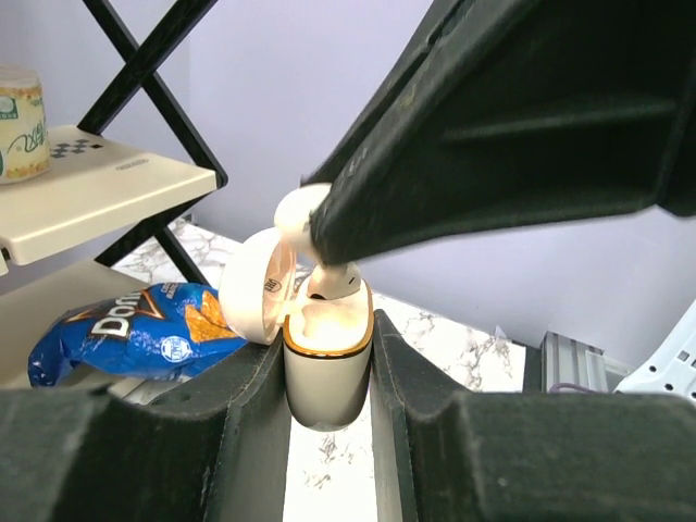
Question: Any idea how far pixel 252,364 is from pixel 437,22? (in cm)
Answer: 9 cm

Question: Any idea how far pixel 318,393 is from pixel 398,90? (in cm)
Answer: 7 cm

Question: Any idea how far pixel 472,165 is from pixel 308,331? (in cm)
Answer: 5 cm

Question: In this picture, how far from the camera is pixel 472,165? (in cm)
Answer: 10 cm

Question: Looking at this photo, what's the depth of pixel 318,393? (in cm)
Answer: 10 cm

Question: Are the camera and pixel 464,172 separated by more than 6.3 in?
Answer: No

